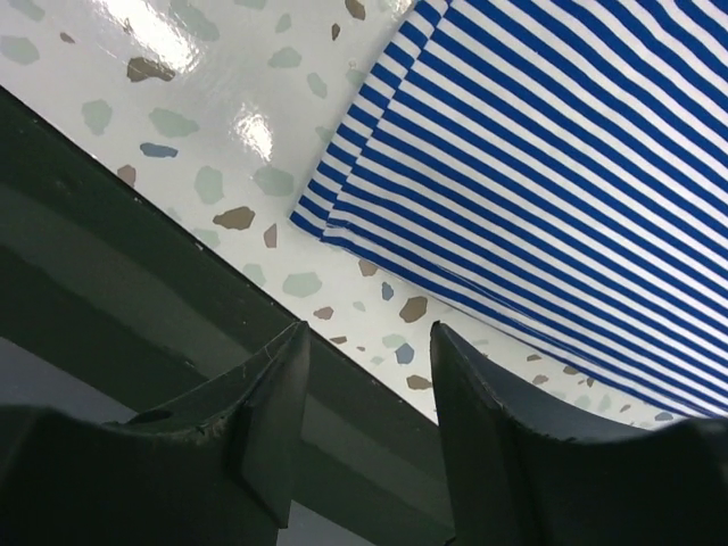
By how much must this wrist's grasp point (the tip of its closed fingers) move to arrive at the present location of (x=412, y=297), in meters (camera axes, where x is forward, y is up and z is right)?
(0.109, 0.008, 0.024)

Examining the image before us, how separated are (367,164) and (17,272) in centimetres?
18.2

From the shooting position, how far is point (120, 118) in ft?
0.648

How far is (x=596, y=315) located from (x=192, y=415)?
0.268 m

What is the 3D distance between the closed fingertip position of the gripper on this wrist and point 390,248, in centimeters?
9.9

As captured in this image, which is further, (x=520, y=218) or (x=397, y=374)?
(x=397, y=374)

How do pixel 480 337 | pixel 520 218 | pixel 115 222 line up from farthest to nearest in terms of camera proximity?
pixel 480 337 → pixel 520 218 → pixel 115 222

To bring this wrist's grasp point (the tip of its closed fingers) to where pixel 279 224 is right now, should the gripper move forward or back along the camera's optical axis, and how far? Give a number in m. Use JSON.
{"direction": "forward", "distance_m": 0.079}

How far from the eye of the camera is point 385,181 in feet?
0.735

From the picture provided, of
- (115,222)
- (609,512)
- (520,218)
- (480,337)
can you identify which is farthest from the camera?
(480,337)

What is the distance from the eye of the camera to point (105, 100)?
0.193 meters

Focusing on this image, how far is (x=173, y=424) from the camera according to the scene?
0.065 meters

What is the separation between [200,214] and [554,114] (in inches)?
7.12

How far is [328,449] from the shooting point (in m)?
0.301

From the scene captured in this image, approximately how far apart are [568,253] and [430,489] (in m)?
0.202

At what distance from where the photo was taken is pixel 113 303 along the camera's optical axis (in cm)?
23.4

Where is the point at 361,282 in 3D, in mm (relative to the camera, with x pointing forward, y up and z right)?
(250, -1, -7)

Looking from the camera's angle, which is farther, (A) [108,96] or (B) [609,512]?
(A) [108,96]

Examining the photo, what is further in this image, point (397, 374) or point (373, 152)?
point (397, 374)

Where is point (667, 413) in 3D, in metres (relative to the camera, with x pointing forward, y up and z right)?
(0.331, -0.100, 0.220)

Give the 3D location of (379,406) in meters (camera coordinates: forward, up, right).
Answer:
(0.291, -0.082, 0.004)

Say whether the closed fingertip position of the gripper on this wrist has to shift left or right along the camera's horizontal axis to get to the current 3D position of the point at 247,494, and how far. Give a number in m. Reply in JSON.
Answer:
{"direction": "left", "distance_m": 0.020}

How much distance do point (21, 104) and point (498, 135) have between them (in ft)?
0.705

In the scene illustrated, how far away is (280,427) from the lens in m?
0.100

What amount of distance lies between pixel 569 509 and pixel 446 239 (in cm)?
19.9

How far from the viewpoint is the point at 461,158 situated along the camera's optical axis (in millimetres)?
222

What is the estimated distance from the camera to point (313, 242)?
0.773ft
